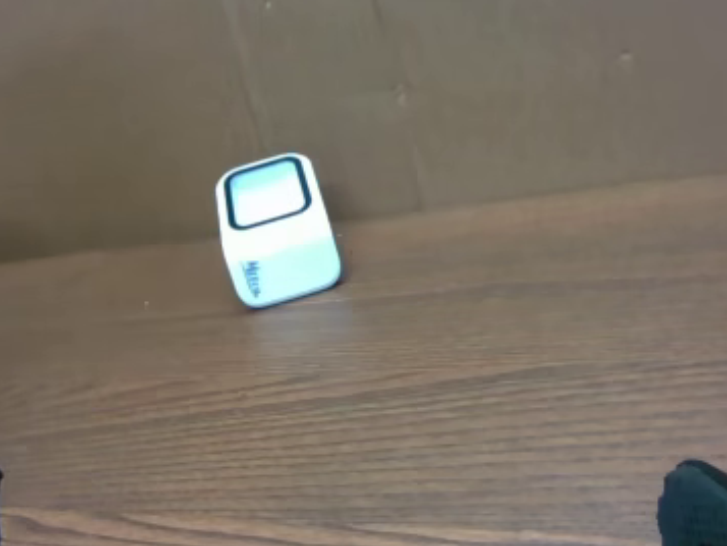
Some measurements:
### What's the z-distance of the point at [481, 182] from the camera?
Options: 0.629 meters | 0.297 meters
0.629 meters

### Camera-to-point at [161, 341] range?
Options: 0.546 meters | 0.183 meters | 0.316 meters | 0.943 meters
0.546 meters

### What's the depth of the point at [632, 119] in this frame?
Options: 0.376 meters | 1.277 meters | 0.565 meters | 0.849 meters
0.565 meters

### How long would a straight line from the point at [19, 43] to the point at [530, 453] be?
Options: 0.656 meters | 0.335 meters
0.656 meters

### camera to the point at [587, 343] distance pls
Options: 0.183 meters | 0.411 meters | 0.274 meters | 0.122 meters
0.411 meters

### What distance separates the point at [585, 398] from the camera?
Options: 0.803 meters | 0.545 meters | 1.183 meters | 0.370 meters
0.370 meters

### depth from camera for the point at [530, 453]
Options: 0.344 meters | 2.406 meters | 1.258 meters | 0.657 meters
0.344 meters

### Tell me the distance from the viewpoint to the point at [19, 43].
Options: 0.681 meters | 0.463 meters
0.681 meters

